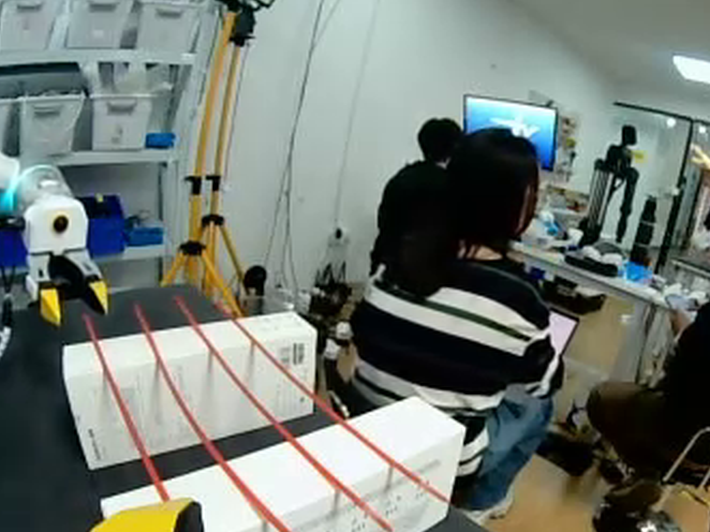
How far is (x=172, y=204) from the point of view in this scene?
2.20 m

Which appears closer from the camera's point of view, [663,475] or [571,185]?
[663,475]

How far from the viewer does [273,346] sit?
470 mm

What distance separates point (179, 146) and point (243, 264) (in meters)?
1.11

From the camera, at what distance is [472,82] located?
3532mm

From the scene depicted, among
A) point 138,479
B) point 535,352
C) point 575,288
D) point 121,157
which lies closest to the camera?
point 138,479

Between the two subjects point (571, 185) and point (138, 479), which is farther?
point (571, 185)

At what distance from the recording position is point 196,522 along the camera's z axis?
0.299 ft

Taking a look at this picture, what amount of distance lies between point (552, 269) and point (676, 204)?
409.9 centimetres

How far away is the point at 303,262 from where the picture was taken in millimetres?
3112

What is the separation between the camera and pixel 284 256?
3.00 meters

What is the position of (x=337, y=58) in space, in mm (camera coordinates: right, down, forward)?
(-168, -1352, 2762)

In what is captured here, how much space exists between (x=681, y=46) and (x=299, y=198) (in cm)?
351.1

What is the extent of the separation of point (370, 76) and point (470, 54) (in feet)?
3.48

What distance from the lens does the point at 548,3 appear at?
3.24m

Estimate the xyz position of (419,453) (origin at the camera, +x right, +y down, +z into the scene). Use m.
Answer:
(0.044, 0.138, 0.312)

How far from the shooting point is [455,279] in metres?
0.80

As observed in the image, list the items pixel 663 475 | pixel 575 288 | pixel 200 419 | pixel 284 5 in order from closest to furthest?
1. pixel 200 419
2. pixel 663 475
3. pixel 284 5
4. pixel 575 288

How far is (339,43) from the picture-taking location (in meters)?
2.73

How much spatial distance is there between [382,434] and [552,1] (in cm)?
404.4

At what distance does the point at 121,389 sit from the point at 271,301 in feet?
6.53

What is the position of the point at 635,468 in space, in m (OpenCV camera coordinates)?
(0.875, 0.645, 1.130)

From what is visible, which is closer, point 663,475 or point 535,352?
point 535,352
